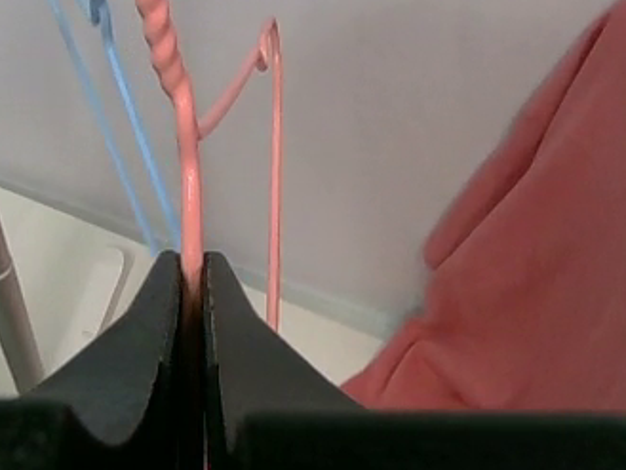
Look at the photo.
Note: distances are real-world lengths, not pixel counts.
How far is the point at <356, 88> to the point at <145, 362>? Round it. Reply in plain English.
Best guess: 46 cm.

How far is the point at <625, 4> to the point at <63, 82>? Round it. Reply in plain English.
Best guess: 45 cm.

How far is the point at <351, 305> to the point at <208, 21>? Round it. Reply in plain English.
Best guess: 31 cm.

Guess how far the point at <63, 82> is from the lens. Round it. Reply in plain English.
Somewhere near 63 cm.

Estimate depth: the point at <569, 352>. Round it. Reply in plain English.
That's 48 cm.

